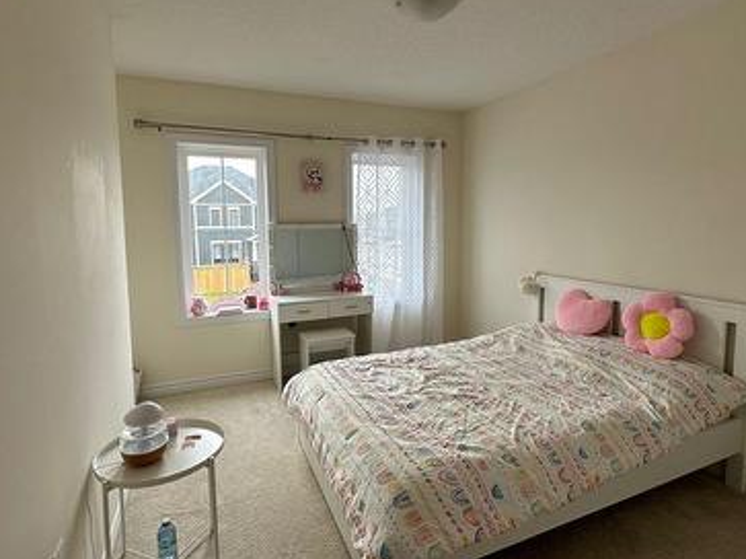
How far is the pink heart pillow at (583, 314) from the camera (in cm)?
276.6
